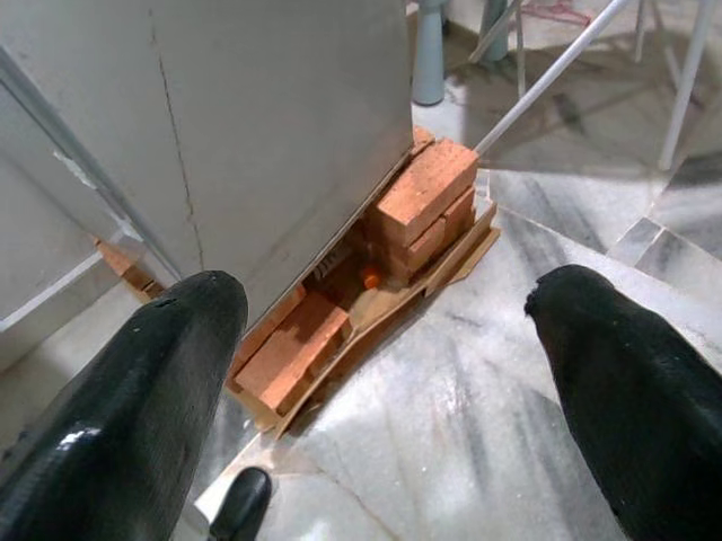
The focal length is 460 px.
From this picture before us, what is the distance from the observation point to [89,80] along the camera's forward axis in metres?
0.326

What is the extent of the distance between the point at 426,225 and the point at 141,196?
0.500 meters

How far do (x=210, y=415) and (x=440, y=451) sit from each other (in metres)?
0.724

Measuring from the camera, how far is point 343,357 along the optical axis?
79.9cm

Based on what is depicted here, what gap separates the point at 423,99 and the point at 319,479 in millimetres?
916

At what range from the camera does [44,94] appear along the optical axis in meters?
0.309

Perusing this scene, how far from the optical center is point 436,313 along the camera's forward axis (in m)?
0.869

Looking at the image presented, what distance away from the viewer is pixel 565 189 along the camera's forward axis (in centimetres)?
98.9

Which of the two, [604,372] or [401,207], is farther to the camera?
[401,207]

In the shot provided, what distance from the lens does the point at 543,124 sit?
1.106 metres

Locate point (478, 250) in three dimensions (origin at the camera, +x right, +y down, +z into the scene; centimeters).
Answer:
(24.1, -2.8, 92.6)

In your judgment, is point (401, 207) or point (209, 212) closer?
point (209, 212)

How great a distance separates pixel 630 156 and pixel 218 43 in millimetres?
962

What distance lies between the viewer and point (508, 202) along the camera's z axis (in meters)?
0.989

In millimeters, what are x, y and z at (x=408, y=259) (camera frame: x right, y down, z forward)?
(88, -9, 820)

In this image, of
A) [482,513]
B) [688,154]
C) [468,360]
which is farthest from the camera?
[688,154]

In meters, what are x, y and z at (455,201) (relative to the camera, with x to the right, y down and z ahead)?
(0.173, -0.116, 0.833)

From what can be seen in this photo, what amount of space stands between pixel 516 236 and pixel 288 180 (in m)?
0.561

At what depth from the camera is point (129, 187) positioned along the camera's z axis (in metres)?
0.391

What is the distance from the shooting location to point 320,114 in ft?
1.818

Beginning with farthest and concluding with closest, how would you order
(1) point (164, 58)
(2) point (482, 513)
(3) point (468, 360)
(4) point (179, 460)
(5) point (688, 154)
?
(5) point (688, 154) > (3) point (468, 360) > (2) point (482, 513) > (1) point (164, 58) > (4) point (179, 460)

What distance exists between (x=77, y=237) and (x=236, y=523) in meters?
0.615

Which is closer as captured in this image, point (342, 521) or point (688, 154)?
point (342, 521)
